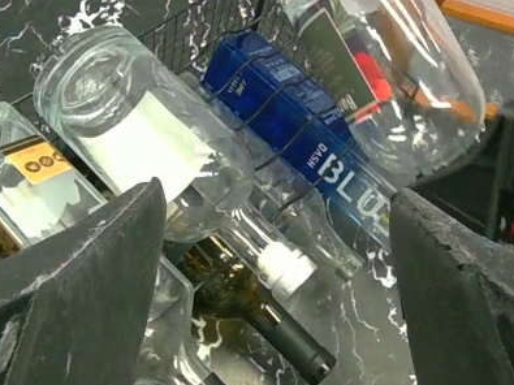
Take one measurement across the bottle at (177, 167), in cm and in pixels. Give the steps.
Actual span ≈ 23.4 cm
Edges: (57, 47), (297, 287)
Span in the image = √((297 − 57)² + (287 − 47)²) = 339 px
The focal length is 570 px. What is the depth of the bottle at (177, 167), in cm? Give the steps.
Distance from the camera = focal length × actual span ÷ span in the image = 570 × 23.4 ÷ 339 = 39.3 cm
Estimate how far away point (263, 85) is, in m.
0.563
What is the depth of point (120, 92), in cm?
42.7
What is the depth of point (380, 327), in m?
0.535
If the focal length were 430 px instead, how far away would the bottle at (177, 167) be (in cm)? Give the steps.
Distance from the camera = focal length × actual span ÷ span in the image = 430 × 23.4 ÷ 339 = 29.7 cm
